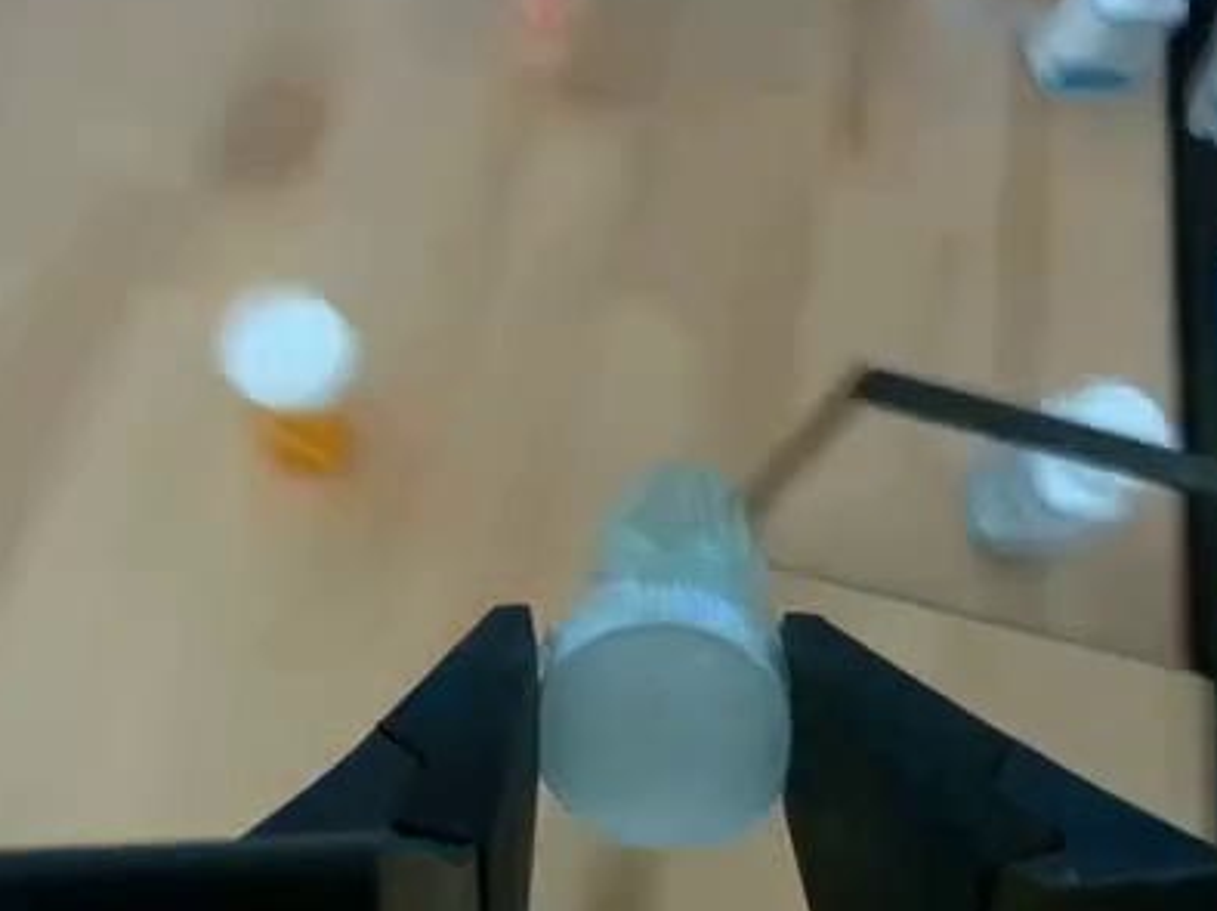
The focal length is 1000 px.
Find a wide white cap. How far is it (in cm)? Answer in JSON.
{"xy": [285, 347], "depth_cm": 34.6}
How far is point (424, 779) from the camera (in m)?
0.069
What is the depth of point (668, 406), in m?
0.436
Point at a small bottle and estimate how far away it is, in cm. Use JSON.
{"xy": [1098, 41], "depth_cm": 51.0}
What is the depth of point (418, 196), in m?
0.456
